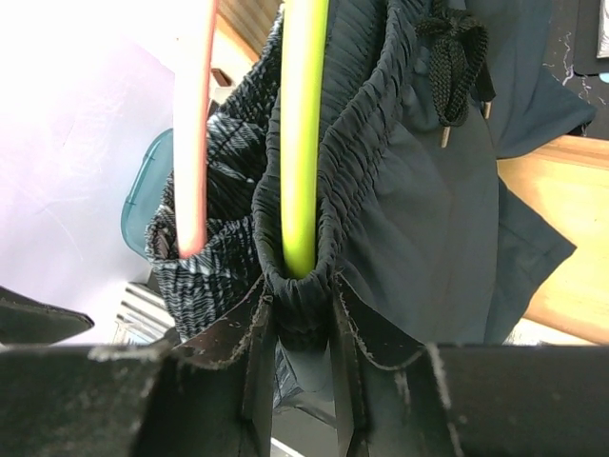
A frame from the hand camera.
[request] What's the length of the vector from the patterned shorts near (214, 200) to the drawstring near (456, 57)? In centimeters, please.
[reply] 17.2 centimeters
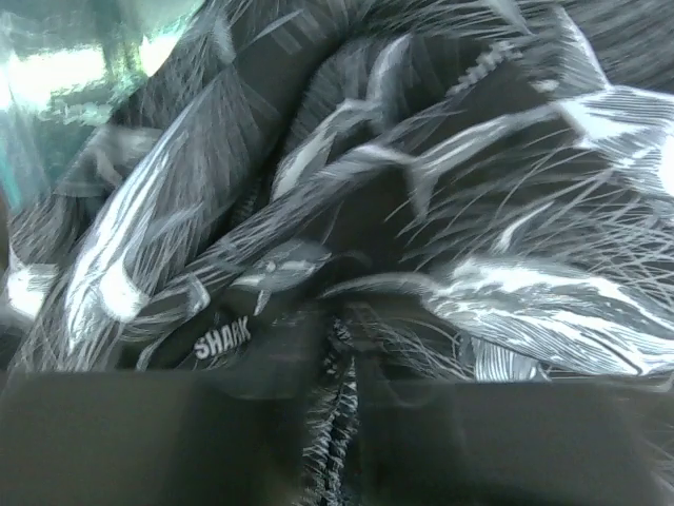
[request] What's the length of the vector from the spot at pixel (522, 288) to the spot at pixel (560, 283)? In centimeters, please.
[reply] 1.2 centimeters
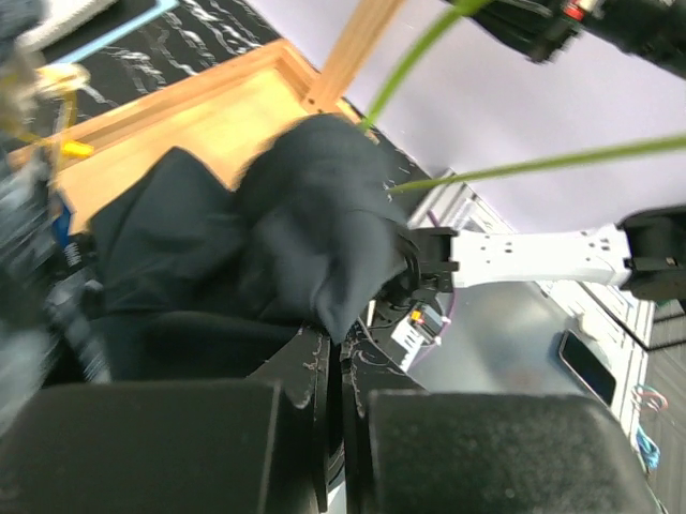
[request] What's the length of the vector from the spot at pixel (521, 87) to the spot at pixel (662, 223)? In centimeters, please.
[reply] 31.6 centimeters
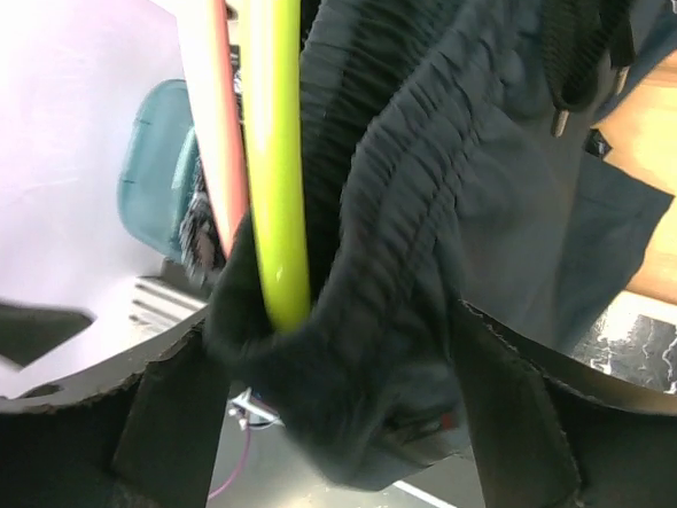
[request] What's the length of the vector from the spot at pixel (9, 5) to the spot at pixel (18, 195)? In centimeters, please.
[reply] 24.2 centimeters
